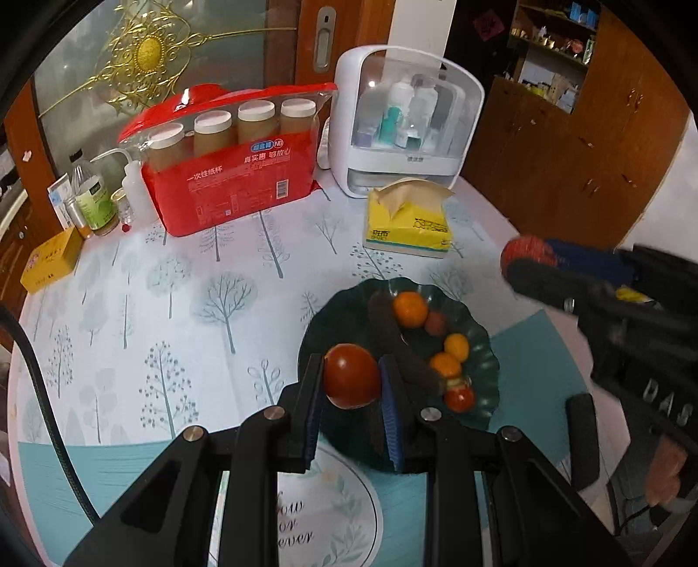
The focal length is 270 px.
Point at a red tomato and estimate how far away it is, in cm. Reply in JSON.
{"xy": [351, 382], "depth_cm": 10.4}
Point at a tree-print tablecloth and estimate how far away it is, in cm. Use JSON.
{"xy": [183, 305], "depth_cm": 31.7}
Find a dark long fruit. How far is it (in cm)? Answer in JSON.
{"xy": [410, 367], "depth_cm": 26.3}
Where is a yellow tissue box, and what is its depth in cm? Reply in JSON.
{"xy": [408, 223], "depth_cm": 37.8}
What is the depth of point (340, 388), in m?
0.105
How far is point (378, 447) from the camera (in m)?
0.216
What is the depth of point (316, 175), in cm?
52.6
